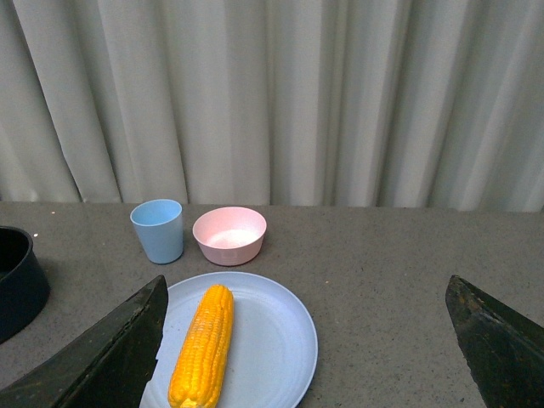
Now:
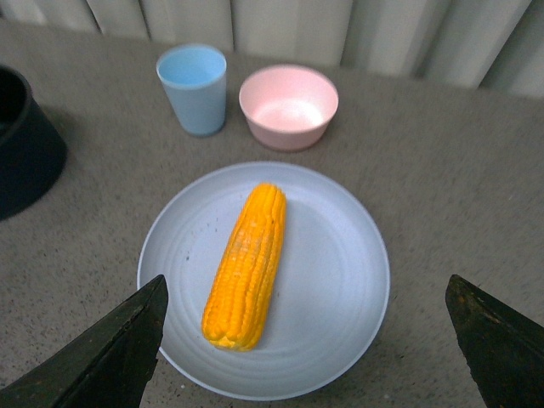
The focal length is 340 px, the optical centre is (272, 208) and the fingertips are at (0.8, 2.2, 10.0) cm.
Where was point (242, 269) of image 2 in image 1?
[199, 342]
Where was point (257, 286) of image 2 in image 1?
[211, 355]
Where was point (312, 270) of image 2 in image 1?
[259, 347]
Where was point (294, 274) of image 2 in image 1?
[244, 353]
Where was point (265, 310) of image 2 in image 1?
[220, 376]
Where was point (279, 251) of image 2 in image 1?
[229, 331]
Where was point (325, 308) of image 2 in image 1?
[272, 374]
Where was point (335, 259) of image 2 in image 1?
[277, 337]
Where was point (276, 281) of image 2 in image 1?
[229, 358]
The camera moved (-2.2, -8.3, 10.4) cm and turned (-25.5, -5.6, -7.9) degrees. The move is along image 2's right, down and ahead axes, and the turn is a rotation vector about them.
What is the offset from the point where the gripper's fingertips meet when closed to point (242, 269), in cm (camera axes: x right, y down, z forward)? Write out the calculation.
In image 1: (199, 342)
Lens distortion: small
With the camera's turn undone = (199, 342) rotated by (25.5, 5.6, 7.9) degrees = (231, 176)
Parallax in y = 176 - 269 = -93 px
Pixels from centre = 176 - 208 = -32 px
Depth = (focal length × move down - pixels from centre × move ahead) / parallax = (340 × (-8.3) - (-32) × 10.4) / (-93) = (-2822 - (-332.8)) / (-93) = -2489.2 / (-93) = 26.8 cm
Right of the camera = (x - centre x) × depth / focal length = (242 - 272) × 26.8 / 340 = -2.4 cm
Down from the camera = (y - centre y) × depth / focal length = (269 - 208) × 26.8 / 340 = 4.8 cm
Offset = (right, down, depth) - fingertips = (-2.4, 4.8, 26.8) - (0.8, 2.2, 10.0) = (-3.2, 2.6, 16.8) cm
Between the fingers? no
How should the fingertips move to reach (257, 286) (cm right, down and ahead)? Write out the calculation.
In image 1: (211, 355)
Lens distortion: small
With the camera's turn undone = (211, 355) rotated by (25.5, 5.6, 7.9) degrees = (241, 188)
Parallax in y = 188 - 286 = -98 px
Pixels from centre = 188 - 208 = -20 px
Depth = (focal length × move down - pixels from centre × move ahead) / parallax = (340 × (-8.3) - (-20) × 10.4) / (-98) = (-2822 - (-208)) / (-98) = -2614 / (-98) = 26.7 cm
Right of the camera = (x - centre x) × depth / focal length = (257 - 272) × 26.7 / 340 = -1.2 cm
Down from the camera = (y - centre y) × depth / focal length = (286 - 208) × 26.7 / 340 = 6.1 cm
Offset = (right, down, depth) - fingertips = (-1.2, 6.1, 26.7) - (0.8, 2.2, 10.0) = (-2.0, 3.9, 16.7) cm
Between the fingers? no
